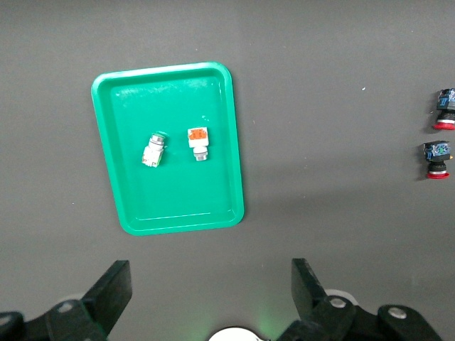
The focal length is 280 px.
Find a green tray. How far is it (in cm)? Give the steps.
Location: (185, 195)
Opposite edges: (159, 68), (177, 231)
Apparent size = sqrt((177 - 159)^2 + (231 - 68)^2) = 164 px
True size ≈ 32.9 cm
Depth = focal length * true size / apparent size = 280 * 32.9 / 164 = 56.2 cm
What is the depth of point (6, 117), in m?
0.547
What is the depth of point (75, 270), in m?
0.641
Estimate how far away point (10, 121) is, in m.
0.548
